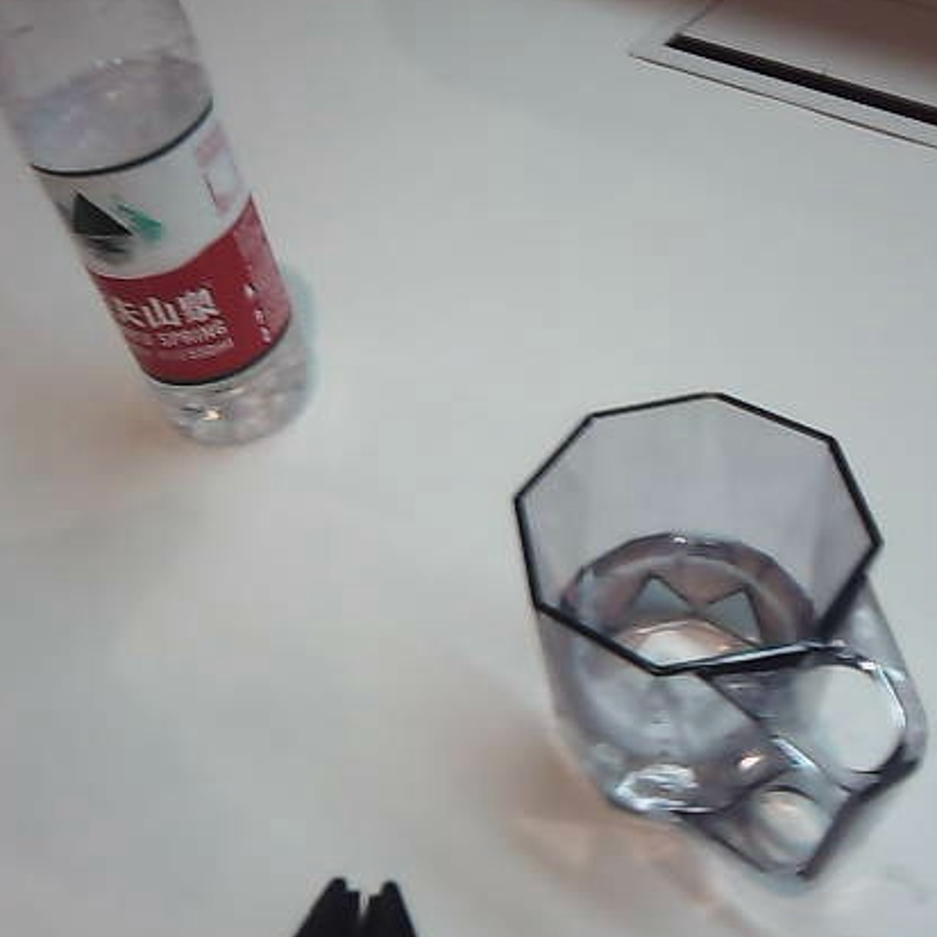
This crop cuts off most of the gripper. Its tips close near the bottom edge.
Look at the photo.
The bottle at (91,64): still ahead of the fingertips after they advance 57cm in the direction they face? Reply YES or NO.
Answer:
NO
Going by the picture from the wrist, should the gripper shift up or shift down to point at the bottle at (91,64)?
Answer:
up
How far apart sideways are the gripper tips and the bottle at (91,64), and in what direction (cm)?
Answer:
left by 9.7cm
